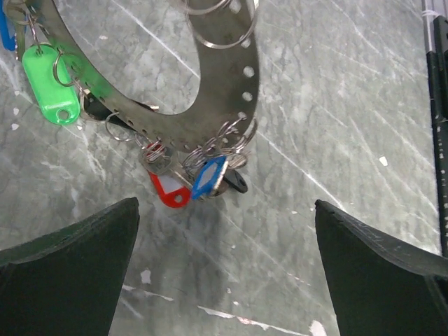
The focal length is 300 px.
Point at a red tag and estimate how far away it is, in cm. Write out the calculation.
Position in the image: (172, 192)
Edges: (150, 176), (186, 204)
Size in the image = sqrt((186 - 150)**2 + (204 - 176)**2) = 46 px
Physical size ~ 3.1 cm
Distance from the camera = focal length * physical size / size in the image = 300 * 3.1 / 46 = 20.2 cm
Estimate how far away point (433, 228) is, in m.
0.295
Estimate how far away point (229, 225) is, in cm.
21.5
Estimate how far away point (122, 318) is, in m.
0.170
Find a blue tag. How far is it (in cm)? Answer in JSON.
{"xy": [209, 178], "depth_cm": 15.2}
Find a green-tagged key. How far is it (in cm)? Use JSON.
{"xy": [57, 97], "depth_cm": 18.4}
